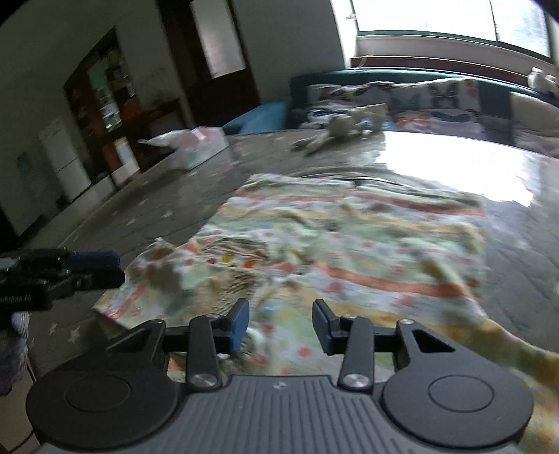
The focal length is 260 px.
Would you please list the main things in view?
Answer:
Black gripper, patterned fabric, dark table, cushions, windows
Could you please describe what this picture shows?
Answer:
A black robot gripper is positioned over a patterned, multicoloured piece of fabric spread on a dark tabletop, with patterned cushions and bright windows in the background.
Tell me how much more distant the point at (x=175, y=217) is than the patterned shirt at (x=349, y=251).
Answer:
13.6 cm
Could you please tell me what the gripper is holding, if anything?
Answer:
Nothing clearly held; its fingers are open
